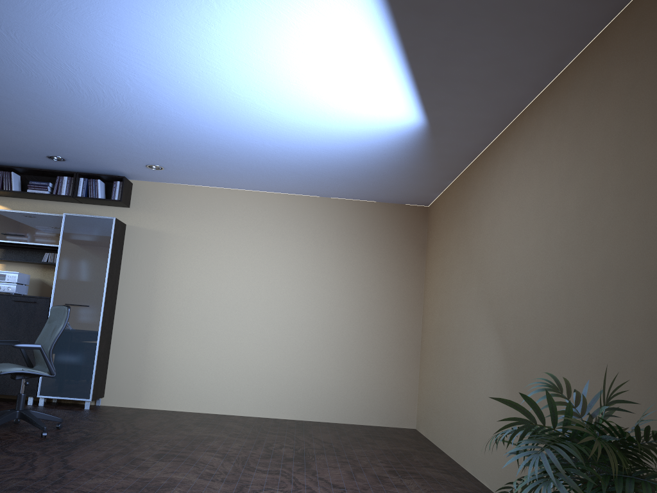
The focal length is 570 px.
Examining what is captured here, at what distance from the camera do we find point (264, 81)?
4.41m

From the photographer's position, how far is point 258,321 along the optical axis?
7628mm

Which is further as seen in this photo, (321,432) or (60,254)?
(60,254)

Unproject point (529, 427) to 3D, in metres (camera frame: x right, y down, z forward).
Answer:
(0.60, 0.49, 1.69)

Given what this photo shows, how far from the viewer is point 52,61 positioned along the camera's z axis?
4.35 metres

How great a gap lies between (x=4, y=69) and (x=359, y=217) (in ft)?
15.1

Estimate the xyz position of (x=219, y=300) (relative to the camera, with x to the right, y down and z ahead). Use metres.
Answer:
(-1.47, 0.52, 7.64)

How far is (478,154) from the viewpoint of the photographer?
18.6 ft

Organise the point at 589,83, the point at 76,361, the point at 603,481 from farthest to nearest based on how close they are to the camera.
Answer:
1. the point at 76,361
2. the point at 589,83
3. the point at 603,481

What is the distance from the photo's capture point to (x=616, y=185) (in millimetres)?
3065

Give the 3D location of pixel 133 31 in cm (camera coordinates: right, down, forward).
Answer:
(-131, -154, 381)

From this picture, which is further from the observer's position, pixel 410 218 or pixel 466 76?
pixel 410 218

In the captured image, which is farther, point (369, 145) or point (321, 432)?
point (321, 432)

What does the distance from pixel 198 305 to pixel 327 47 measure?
15.2 ft

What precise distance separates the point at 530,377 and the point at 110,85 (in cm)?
401

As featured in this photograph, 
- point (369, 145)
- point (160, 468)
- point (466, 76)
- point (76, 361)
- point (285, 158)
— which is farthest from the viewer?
point (76, 361)

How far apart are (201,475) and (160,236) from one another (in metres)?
4.16

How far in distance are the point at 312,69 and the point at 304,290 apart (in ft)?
13.1

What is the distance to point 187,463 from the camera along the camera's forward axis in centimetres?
462

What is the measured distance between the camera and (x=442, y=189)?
7.01 meters

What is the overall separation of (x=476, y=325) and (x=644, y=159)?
2.73m

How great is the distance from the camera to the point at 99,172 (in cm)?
756

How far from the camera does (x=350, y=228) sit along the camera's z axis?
7.85 metres
